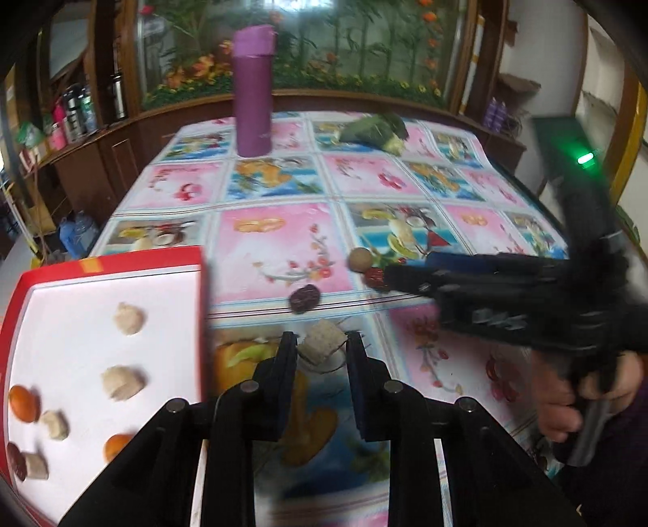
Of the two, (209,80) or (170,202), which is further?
(209,80)

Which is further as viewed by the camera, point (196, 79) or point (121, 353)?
point (196, 79)

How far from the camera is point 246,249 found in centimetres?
23.1

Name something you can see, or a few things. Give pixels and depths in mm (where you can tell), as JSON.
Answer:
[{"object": "red box", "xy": [105, 259]}, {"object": "table", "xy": [276, 251], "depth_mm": 233}, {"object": "pale tan cube", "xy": [322, 347], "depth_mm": 112}]

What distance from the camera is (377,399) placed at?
7.5 cm

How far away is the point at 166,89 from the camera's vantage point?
82.6 centimetres

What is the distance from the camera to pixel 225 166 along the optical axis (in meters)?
0.345

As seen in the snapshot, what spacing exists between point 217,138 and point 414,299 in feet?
1.535

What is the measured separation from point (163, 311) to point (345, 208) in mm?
220

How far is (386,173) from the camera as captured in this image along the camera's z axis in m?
0.363

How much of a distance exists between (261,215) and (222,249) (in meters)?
0.064

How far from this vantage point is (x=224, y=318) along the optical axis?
7.17 inches

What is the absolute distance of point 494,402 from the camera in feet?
0.474

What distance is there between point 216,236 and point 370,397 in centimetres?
22.1

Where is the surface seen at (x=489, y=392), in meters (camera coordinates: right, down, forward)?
(0.135, 0.095, 0.150)

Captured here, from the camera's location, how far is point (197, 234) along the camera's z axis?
24.1 cm

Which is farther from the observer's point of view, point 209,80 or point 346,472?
point 209,80

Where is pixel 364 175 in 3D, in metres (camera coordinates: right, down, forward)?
(0.063, -0.146, 0.347)
